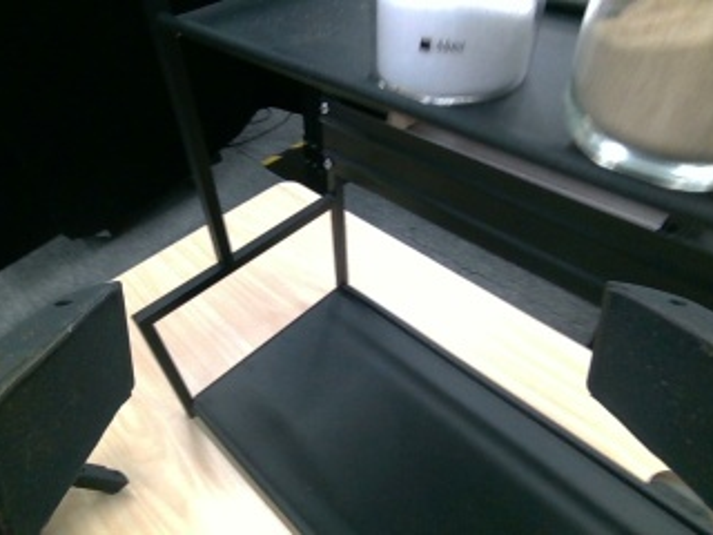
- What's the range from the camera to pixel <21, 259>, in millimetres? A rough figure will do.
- About 1370 millimetres.
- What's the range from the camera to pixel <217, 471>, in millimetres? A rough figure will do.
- About 364 millimetres.
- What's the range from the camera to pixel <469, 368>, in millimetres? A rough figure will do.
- About 426 millimetres.
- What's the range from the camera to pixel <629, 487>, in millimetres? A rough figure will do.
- About 361 millimetres.
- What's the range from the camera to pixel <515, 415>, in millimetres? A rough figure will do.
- About 400 millimetres.
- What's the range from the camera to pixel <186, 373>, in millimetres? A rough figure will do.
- About 430 millimetres.
